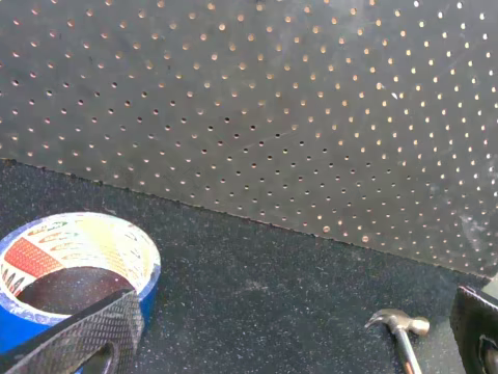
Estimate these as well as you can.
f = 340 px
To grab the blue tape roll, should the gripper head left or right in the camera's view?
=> left
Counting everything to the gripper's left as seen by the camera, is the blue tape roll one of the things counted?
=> yes
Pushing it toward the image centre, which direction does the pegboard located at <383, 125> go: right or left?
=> left
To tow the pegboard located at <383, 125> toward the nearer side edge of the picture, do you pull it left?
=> no
